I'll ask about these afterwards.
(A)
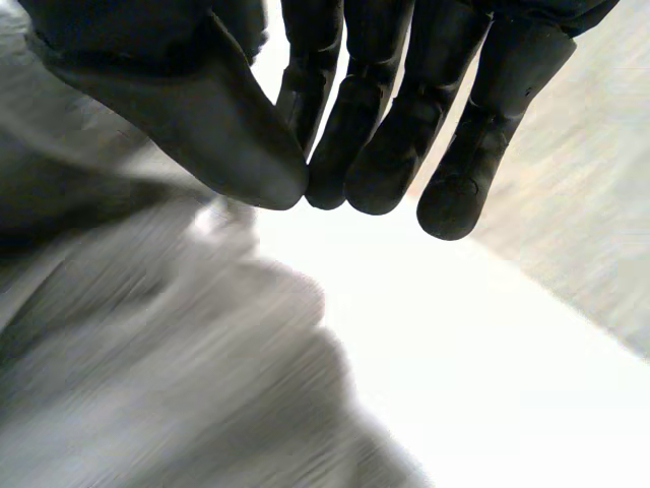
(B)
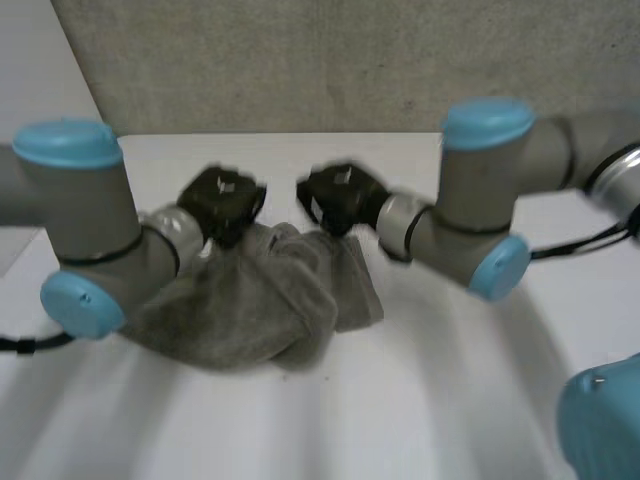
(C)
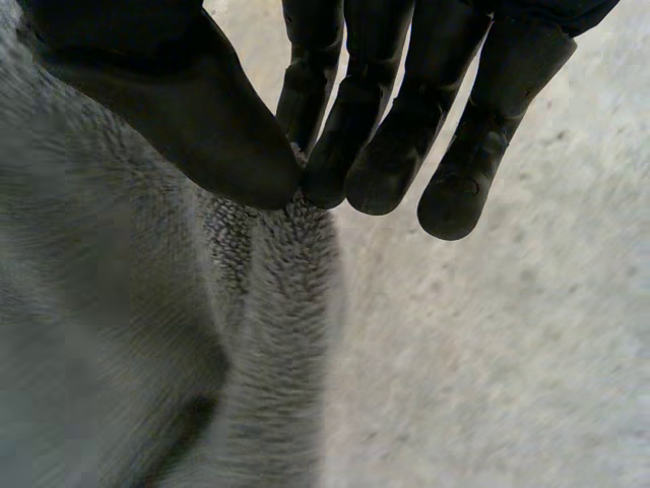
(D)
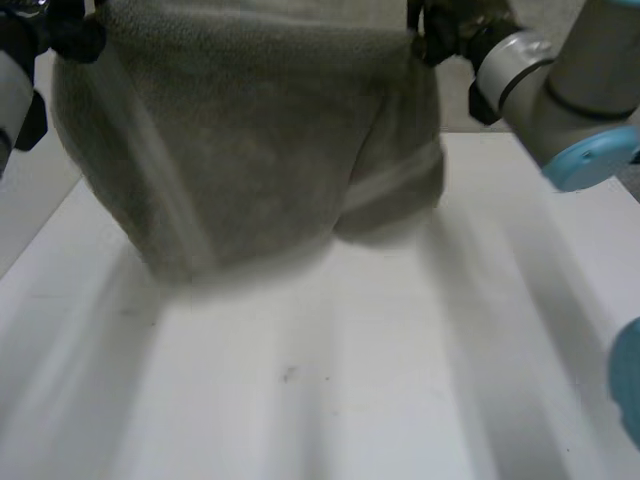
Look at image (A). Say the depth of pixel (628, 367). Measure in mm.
The depth is 419 millimetres.
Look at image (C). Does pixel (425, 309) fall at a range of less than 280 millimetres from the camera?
No.
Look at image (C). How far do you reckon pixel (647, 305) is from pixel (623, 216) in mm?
About 97 millimetres apart.
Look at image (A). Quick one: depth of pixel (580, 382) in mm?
The camera is 354 millimetres from pixel (580, 382).
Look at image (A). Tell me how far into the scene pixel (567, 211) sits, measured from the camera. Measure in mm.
532 millimetres from the camera.
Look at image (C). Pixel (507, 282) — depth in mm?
Pixel (507, 282) sits about 468 millimetres away.
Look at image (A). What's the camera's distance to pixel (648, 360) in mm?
It's 456 millimetres away.
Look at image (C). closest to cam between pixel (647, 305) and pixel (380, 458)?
Pixel (647, 305) is closest.
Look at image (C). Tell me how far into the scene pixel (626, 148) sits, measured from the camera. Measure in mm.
Around 443 millimetres.
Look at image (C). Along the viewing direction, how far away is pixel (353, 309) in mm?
It's roughly 540 millimetres from the lens.
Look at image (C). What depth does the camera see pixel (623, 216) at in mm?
That's 433 millimetres.
